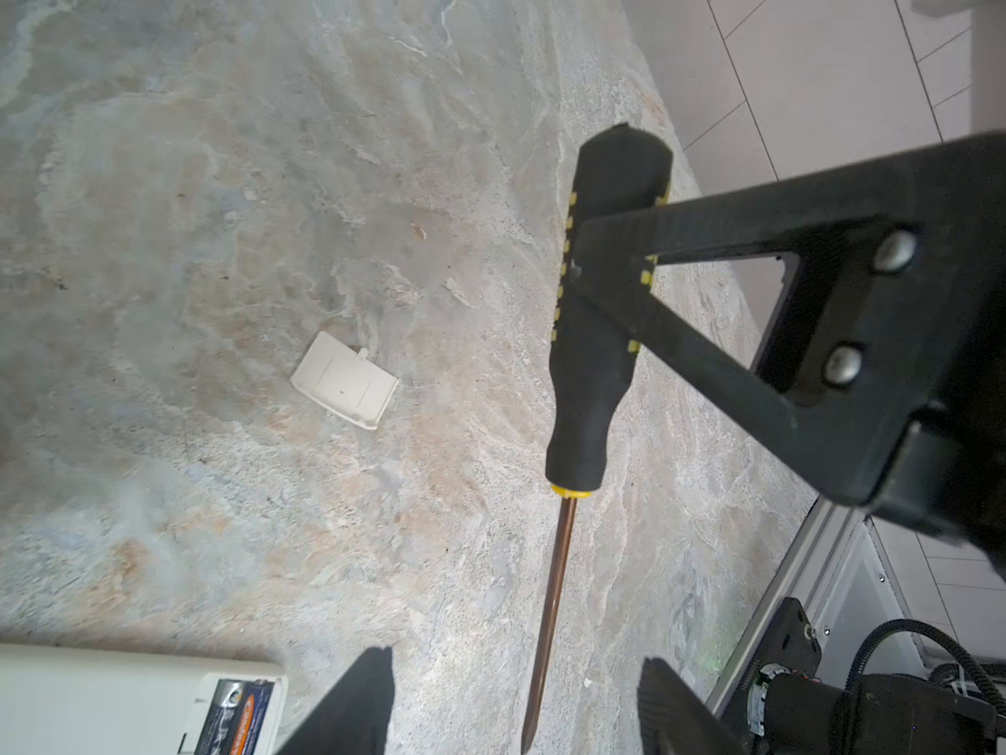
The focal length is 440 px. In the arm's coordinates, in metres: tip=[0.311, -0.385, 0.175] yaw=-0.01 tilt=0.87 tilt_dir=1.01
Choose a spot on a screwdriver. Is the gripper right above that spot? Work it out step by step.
Screwdriver: pixel (622, 172)
Going straight down, the gripper lands at: (343, 590)
Offset right in the image ≈ 0.020 m
Offset up in the image ≈ 0.111 m
Image right, in the arm's axes = (cos(yaw), sin(yaw)) = (cos(-0.01), sin(-0.01)) = (1.000, -0.010)
Image up, in the arm's axes = (-sin(yaw), cos(yaw)) = (0.010, 1.000)
Move = offset right × image right + offset up × image up = 0.020 × (1.000, -0.010) + 0.111 × (0.010, 1.000) = (0.021, 0.111) m
New position = tip + move = (0.311, -0.385) + (0.021, 0.111) = (0.332, -0.274) m
Distance to move = √(0.021² + 0.111²) = 0.113 m
Lined up (within 0.02 m)? 0.113 ≥ 0.02, so no
